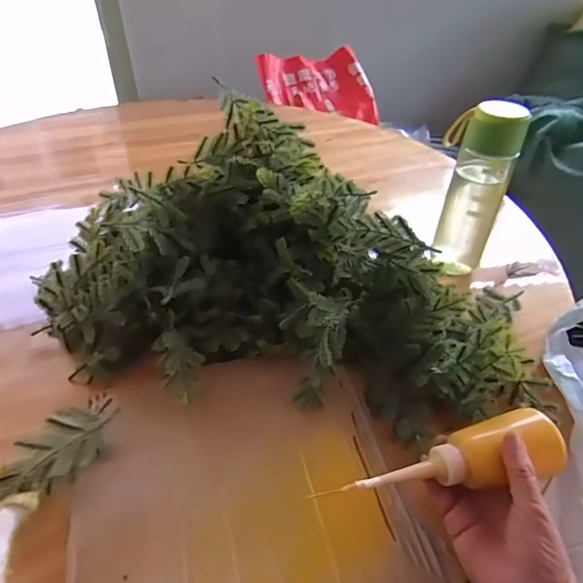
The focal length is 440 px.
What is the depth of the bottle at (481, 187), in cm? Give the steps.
Endpoints: (506, 100), (447, 274)
True size ≈ 24.2 cm
Apparent size = √((506 − 447)² + (274 − 100)²) = 184 px
Depth = focal length × true size ÷ apparent size = 440 × 24.2 ÷ 184 = 57.9 cm
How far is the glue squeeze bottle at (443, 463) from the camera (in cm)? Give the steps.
Endpoints: (307, 497), (567, 453)
True size ≈ 20.8 cm
Apparent size = √((567 − 307)² + (497 − 453)²) = 264 px
Depth = focal length × true size ÷ apparent size = 440 × 20.8 ÷ 264 = 34.7 cm
